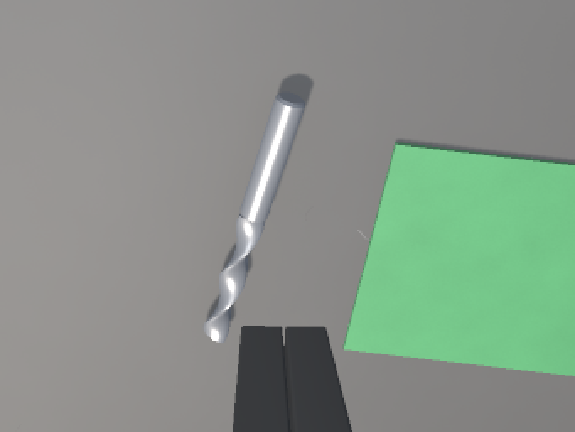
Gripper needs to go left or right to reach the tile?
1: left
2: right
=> 2
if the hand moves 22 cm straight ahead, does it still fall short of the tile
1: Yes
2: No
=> 2
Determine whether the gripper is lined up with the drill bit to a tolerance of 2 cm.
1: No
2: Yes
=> 1
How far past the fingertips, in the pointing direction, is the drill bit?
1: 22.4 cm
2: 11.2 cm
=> 2
